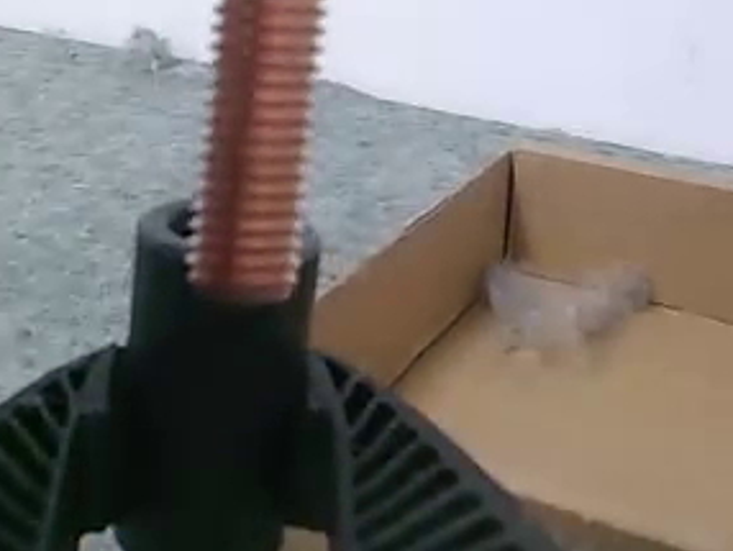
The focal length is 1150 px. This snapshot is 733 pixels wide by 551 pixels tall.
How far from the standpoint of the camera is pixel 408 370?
1.020 feet

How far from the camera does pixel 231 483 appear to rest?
118 mm

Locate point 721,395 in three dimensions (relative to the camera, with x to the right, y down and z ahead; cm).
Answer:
(9.0, 3.0, 30.7)

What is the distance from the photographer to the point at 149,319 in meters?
0.114

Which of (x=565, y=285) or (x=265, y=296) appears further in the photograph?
(x=565, y=285)

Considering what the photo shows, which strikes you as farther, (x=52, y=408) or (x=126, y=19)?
(x=126, y=19)

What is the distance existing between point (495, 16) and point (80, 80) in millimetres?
200

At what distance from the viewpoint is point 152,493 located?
0.391ft

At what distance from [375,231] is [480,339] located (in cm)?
8.4

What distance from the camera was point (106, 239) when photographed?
0.383 m

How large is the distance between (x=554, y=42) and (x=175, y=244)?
14.80 inches

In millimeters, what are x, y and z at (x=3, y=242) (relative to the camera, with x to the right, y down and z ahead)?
(-121, -11, 381)

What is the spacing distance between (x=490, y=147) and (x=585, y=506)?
27.9 centimetres

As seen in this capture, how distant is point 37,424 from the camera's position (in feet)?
0.363

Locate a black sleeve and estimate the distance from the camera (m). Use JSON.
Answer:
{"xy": [208, 375], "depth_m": 0.113}

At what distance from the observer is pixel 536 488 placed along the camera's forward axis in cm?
20.7

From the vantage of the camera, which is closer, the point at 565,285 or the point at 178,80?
the point at 565,285

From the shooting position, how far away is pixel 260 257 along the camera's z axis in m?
0.111
